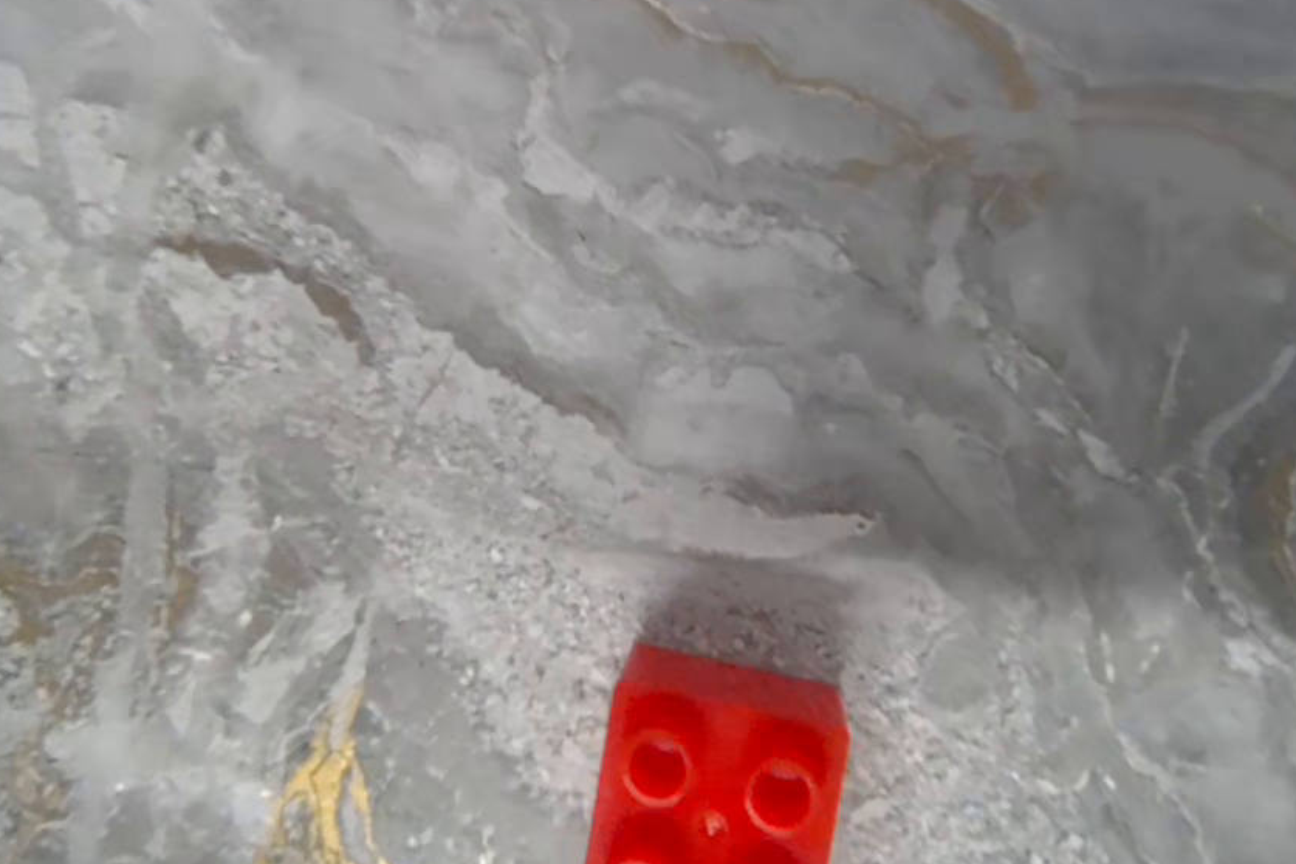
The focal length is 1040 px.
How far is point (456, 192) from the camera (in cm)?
16.1
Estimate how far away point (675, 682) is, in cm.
14.7
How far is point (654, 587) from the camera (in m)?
0.159
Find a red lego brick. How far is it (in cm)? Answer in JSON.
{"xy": [723, 742], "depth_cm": 14.1}
